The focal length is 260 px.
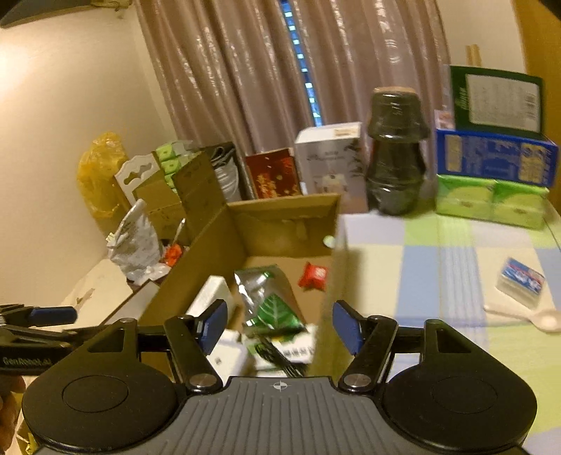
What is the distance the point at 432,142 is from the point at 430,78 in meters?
0.979

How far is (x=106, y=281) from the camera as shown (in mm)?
1166

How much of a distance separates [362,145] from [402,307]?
0.318m

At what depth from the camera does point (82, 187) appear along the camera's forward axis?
1.172 metres

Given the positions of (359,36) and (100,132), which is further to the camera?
(100,132)

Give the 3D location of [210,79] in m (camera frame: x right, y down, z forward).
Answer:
(-0.432, -1.029, 1.381)

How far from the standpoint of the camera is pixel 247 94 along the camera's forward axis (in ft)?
4.565

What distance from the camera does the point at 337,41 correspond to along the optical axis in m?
1.078

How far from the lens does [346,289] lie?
41.2cm

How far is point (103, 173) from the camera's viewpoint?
3.770 ft

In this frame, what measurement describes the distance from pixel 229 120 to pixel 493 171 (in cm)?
149.1

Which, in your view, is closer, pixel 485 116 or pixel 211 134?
pixel 485 116

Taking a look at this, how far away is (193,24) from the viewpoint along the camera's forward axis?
115.3 cm

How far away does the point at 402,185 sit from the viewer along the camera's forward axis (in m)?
0.468

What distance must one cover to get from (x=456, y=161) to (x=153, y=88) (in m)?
1.978

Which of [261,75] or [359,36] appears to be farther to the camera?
[261,75]

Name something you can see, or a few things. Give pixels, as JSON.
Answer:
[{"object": "white spoon", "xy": [526, 317]}, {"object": "black cable", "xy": [280, 357]}, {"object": "small blue-labelled plastic case", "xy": [520, 280]}]

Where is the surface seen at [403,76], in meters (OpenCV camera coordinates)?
(0.645, -0.866, 1.057)
